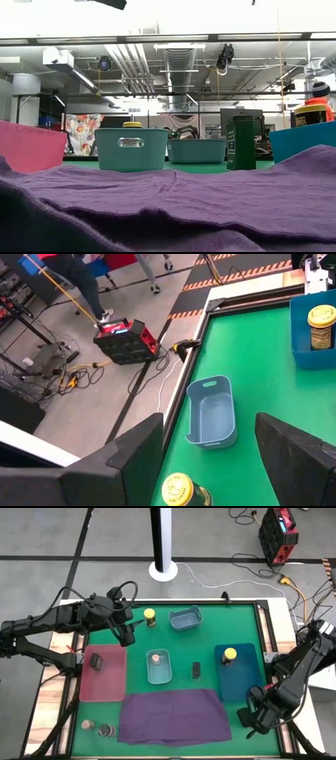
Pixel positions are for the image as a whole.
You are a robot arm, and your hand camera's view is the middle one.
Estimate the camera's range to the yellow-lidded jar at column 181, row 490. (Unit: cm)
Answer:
33.7 cm
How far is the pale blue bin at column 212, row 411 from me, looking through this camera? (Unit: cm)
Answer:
52.0 cm
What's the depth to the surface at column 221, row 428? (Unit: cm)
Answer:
48.3 cm
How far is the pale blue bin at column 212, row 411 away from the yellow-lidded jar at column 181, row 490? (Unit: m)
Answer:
0.221 m
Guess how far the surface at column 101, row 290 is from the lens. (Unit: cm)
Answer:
413.6 cm
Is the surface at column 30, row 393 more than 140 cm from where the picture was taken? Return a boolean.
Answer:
true
